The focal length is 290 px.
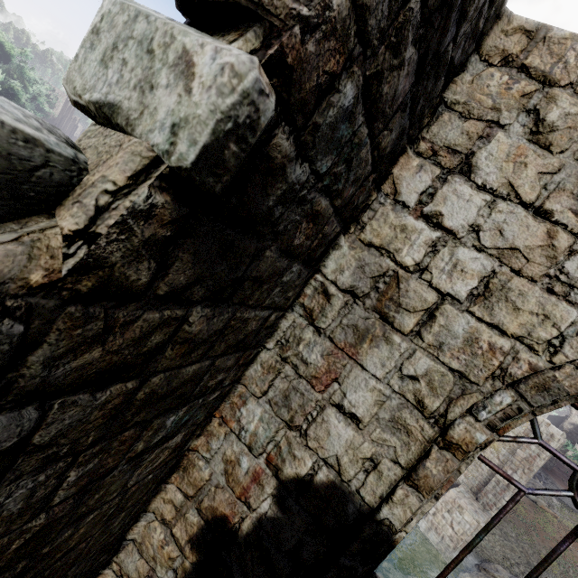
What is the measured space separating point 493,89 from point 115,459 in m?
3.59

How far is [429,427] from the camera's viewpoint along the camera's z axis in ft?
7.10

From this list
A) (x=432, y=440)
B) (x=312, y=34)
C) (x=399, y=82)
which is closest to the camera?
(x=312, y=34)

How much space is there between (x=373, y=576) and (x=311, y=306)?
90.5 inches

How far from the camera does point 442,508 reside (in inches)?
717

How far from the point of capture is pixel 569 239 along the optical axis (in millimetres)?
1979

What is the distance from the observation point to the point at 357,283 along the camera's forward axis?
2.42m

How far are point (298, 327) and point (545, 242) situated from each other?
75.3 inches

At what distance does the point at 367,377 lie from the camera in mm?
2334

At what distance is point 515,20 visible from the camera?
7.18ft

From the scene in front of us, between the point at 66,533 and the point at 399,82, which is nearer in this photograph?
the point at 399,82

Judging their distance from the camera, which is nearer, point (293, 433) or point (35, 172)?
point (35, 172)

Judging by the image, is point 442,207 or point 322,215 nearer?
point 322,215

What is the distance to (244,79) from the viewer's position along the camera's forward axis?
736 mm

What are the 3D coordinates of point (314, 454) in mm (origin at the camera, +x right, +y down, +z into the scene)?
(216, 1389, 2422)

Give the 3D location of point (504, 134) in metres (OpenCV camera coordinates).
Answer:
(1.61, -1.15, 2.15)

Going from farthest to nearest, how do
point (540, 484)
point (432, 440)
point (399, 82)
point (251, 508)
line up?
point (540, 484), point (251, 508), point (432, 440), point (399, 82)

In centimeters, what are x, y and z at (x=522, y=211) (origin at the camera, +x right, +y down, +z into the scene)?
(168, -56, 208)

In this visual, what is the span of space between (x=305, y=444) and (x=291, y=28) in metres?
2.63

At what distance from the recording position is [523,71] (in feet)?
7.04

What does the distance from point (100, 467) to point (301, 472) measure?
5.09 ft

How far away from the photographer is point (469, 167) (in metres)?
2.21

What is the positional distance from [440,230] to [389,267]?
18.3 inches
